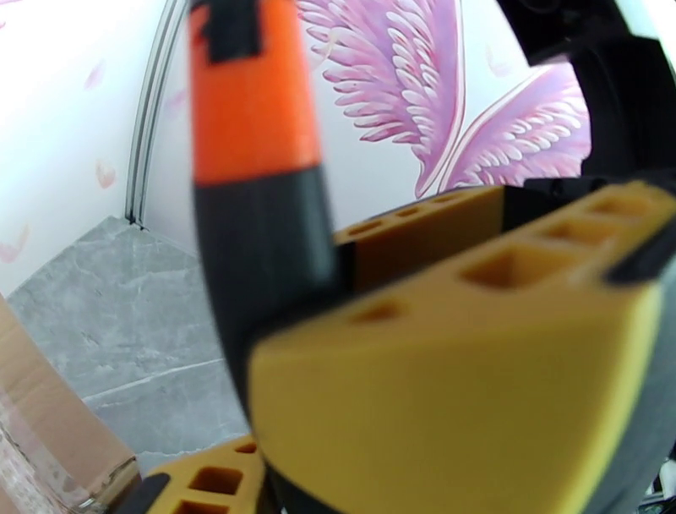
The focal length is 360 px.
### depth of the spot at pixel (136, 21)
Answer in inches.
15.2 in

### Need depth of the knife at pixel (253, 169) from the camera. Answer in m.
0.036 m

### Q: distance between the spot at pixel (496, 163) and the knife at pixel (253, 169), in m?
0.571 m

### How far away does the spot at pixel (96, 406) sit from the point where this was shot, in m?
0.317 m

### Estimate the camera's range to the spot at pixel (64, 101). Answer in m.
0.340 m

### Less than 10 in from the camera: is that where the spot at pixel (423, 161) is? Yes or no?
no

